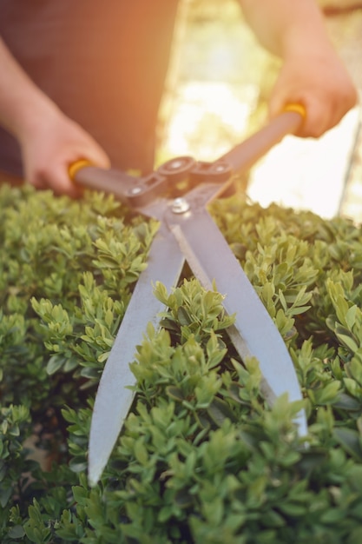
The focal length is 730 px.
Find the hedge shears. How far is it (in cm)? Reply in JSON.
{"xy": [205, 266], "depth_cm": 68.6}
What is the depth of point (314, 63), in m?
0.969
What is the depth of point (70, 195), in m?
0.942
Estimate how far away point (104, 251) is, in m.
0.703
